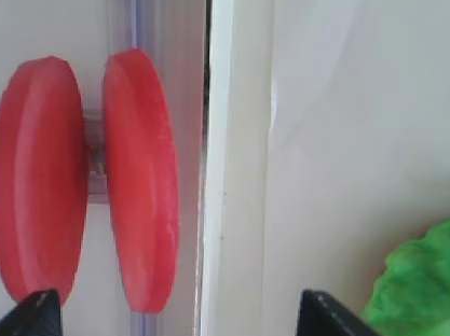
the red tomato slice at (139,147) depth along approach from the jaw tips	2.7 centimetres
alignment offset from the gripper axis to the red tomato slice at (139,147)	Left 1.0 centimetres, up 3.1 centimetres
